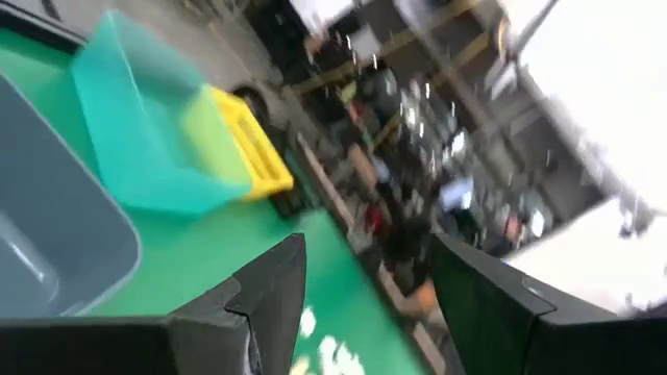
Sorting the image centre and the teal plastic bin seen at [144, 167] by x descending, which comes first, the object or the centre? The centre.
Suppose the image were accidentally flipped top-to-bottom. On which side of centre would the grey-blue plastic bin seen at [70, 248] then be, right or left? Left.
